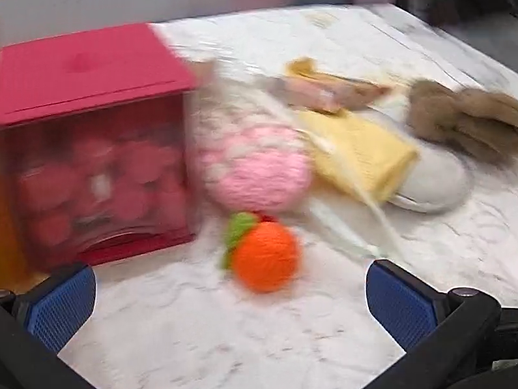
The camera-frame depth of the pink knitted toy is 33 centimetres.
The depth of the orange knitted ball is 29 centimetres.
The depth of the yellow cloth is 36 centimetres.
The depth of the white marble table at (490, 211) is 36 centimetres.
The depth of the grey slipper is 36 centimetres.
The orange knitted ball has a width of 5 centimetres.
